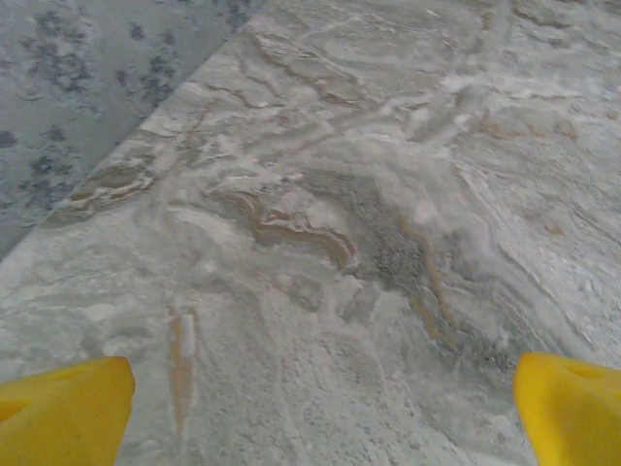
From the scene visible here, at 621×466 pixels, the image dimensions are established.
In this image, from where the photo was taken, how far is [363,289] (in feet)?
0.597

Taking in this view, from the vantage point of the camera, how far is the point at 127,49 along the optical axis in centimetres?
27.0

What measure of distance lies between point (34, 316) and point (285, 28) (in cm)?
24.9

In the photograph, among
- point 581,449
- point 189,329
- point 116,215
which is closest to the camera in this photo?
point 581,449

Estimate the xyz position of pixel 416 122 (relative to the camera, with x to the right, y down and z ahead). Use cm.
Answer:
(6.3, -6.8, 23.4)

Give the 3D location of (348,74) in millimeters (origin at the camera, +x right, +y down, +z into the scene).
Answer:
(23, -109, 259)

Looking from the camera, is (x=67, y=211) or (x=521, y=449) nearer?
(x=521, y=449)

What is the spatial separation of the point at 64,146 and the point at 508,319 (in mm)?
289

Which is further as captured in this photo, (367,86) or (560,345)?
(367,86)

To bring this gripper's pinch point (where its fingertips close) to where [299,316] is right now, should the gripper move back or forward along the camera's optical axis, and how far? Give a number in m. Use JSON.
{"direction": "forward", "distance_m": 0.084}

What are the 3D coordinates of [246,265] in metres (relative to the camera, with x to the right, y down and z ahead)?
(-0.034, 0.016, 0.191)

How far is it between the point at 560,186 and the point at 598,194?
0.76 inches

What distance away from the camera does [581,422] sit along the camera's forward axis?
70 mm

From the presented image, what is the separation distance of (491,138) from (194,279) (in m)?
0.187

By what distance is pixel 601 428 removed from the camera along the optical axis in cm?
6.6

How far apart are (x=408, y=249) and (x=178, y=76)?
254 millimetres

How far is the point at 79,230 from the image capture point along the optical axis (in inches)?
8.01

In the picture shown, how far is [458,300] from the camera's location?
0.583 feet

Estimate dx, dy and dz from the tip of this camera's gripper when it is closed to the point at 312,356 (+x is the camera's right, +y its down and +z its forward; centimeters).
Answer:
(-0.2, 1.9, 7.4)

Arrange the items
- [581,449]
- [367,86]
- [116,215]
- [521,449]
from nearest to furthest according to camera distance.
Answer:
[581,449] < [521,449] < [116,215] < [367,86]

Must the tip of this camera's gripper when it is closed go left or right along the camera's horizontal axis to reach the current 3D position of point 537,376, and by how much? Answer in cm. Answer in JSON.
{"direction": "right", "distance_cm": 4.8}

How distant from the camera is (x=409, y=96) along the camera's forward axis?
24.6 centimetres

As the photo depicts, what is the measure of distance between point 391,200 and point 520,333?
0.292ft

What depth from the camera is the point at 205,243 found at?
19.7 cm

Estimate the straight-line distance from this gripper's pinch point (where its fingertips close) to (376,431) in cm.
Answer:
7.7

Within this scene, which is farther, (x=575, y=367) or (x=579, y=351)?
(x=579, y=351)

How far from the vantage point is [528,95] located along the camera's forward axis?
24.3 cm
